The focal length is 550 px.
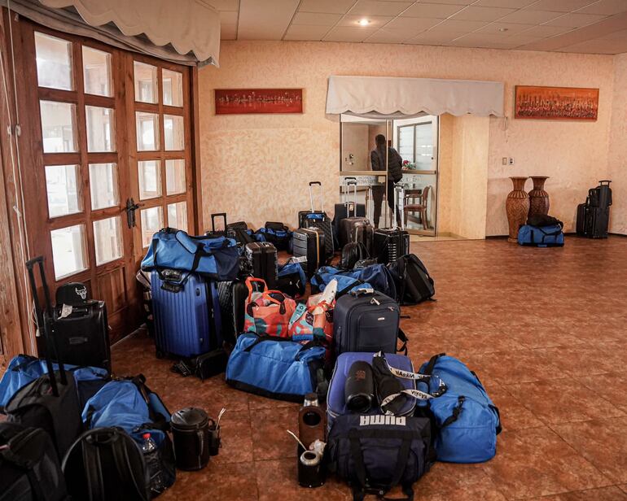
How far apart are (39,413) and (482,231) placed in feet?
25.1

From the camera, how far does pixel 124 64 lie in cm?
402

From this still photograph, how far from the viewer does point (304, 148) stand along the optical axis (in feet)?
25.7

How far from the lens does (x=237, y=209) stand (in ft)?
25.7

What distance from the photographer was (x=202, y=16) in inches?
203

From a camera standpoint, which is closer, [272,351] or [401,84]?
[272,351]

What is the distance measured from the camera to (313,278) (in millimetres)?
4949

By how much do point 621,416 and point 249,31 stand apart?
599 centimetres

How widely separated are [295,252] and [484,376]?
3346 millimetres

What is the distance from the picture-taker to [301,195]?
7961mm

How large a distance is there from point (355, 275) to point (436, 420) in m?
2.35

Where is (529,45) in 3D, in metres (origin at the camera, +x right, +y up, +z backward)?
(3.17, 3.01, -8.05)

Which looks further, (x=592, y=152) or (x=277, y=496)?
(x=592, y=152)

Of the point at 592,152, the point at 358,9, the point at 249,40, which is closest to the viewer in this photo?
the point at 358,9

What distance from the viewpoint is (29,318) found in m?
3.12

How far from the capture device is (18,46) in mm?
2982

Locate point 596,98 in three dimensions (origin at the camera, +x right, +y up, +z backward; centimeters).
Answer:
(456, 245, -886)

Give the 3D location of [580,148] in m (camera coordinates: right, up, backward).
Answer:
(4.33, 1.66, -8.92)

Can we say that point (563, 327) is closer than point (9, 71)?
No

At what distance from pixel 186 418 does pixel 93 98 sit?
2356mm

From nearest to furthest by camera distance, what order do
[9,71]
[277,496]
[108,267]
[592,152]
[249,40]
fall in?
[277,496] < [9,71] < [108,267] < [249,40] < [592,152]

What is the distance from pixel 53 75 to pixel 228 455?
8.05 feet

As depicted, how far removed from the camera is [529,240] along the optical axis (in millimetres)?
8031
